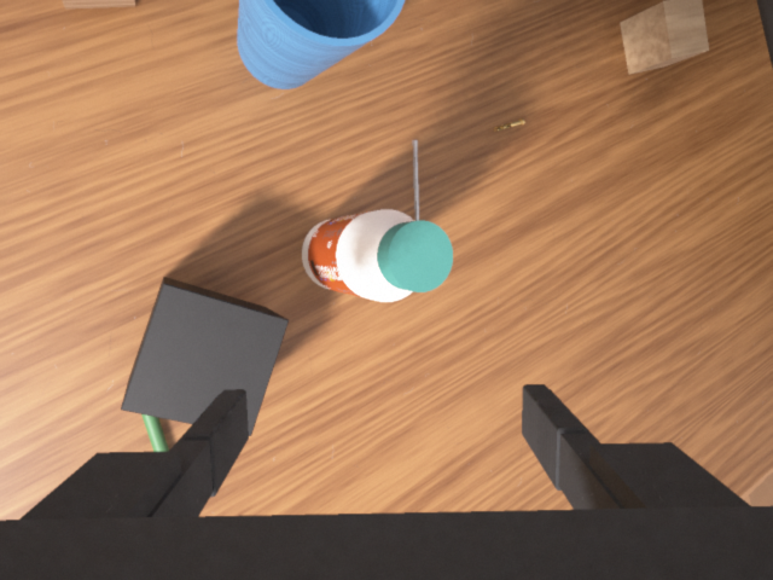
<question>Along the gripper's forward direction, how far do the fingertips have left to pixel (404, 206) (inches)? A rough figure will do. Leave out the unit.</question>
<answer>8</answer>
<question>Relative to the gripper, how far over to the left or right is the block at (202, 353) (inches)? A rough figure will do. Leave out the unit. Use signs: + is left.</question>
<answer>+3</answer>
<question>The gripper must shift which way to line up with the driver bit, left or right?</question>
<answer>right</answer>
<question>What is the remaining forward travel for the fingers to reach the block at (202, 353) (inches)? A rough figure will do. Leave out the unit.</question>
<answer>3</answer>
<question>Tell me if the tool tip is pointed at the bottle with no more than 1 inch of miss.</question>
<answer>no</answer>
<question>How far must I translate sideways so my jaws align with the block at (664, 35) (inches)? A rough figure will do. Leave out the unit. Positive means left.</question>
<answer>-8</answer>
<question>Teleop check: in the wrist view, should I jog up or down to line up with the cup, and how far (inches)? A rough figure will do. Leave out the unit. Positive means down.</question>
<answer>-5</answer>
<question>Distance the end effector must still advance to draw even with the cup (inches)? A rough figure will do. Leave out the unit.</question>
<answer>3</answer>
